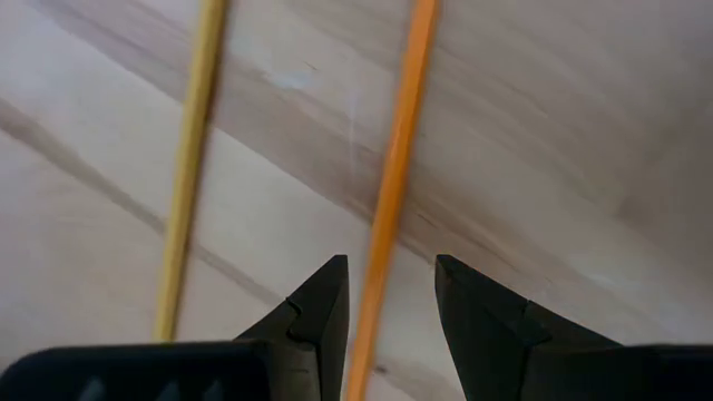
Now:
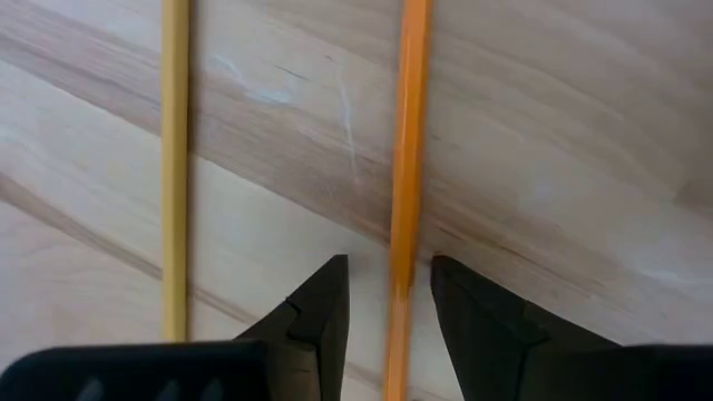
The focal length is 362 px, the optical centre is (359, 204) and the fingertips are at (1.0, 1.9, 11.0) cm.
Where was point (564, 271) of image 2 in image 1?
[520, 266]
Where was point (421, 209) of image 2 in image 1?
[404, 197]
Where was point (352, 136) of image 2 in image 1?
[353, 126]
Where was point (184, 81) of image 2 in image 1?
[211, 59]
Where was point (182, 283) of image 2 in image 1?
[182, 239]
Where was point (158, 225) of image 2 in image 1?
[169, 184]
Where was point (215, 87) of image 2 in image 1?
[239, 68]
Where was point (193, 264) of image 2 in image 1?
[196, 223]
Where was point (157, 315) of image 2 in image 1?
[156, 267]
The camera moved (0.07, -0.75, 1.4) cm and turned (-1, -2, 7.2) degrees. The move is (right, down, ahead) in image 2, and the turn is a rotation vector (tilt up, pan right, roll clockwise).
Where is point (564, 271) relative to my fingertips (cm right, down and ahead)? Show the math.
In image 1: (520, 266)
Lens distortion: small
Without the rotation = (520, 266) rotated by (1, 2, -7.2) degrees = (541, 239)
Disparity in y = 239 - 271 = -32 px
Pixels from centre = 239 - 204 = 35 px
Depth = (focal length * move down - pixels from centre * move ahead) / disparity = (362 * (-0.75) - 35 * 1.4) / (-32) = (-271.5 - 49) / (-32) = -320.5 / (-32) = 10.0 cm
Right of the camera = (x - centre x) * depth / focal length = (564 - 359) * 10.0 / 362 = 5.7 cm
Down from the camera = (y - centre y) * depth / focal length = (271 - 204) * 10.0 / 362 = 1.9 cm
Offset = (right, down, depth) - fingertips = (5.7, 1.9, 10.0) - (1.0, 1.9, 11.0) = (4.7, 0.0, -1.0) cm
Between the fingers? maybe
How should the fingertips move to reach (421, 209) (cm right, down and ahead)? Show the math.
In image 1: (404, 197)
Lens distortion: small
Without the rotation = (404, 197) rotated by (1, 2, -7.2) degrees = (415, 184)
Disparity in y = 184 - 209 = -25 px
Pixels from centre = 184 - 204 = -20 px
Depth = (focal length * move down - pixels from centre * move ahead) / disparity = (362 * (-0.75) - (-20) * 1.4) / (-25) = (-271.5 - (-28)) / (-25) = -243.5 / (-25) = 9.7 cm
Right of the camera = (x - centre x) * depth / focal length = (421 - 359) * 9.7 / 362 = 1.7 cm
Down from the camera = (y - centre y) * depth / focal length = (209 - 204) * 9.7 / 362 = 0.1 cm
Offset = (right, down, depth) - fingertips = (1.7, 0.1, 9.7) - (1.0, 1.9, 11.0) = (0.7, -1.8, -1.3) cm
Between the fingers? no
